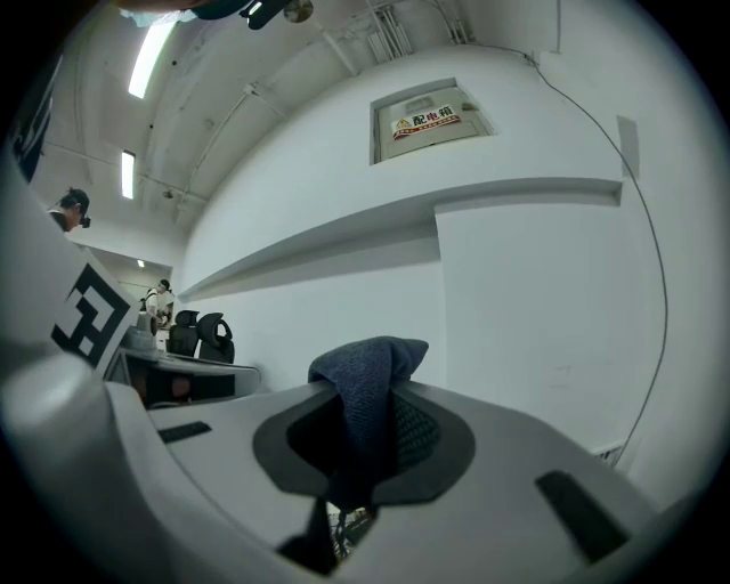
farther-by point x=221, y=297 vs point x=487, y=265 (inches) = 43
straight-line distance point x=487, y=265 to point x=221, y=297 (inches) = 83
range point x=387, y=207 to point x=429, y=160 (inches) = 8
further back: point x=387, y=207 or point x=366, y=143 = point x=366, y=143
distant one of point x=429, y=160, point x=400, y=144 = point x=400, y=144
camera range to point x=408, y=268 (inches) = 24
